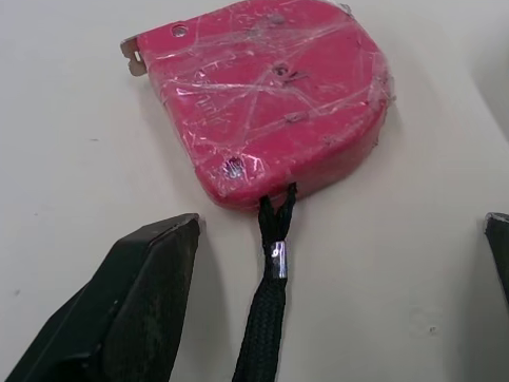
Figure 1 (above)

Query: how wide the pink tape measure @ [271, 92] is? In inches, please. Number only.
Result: 2.2
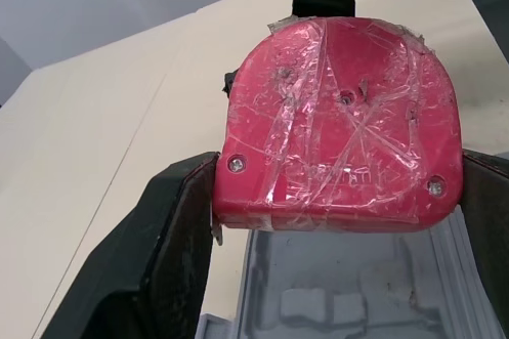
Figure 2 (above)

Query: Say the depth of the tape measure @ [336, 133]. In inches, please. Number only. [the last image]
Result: 3.7
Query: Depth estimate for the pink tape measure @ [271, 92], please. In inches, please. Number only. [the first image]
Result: 4.0
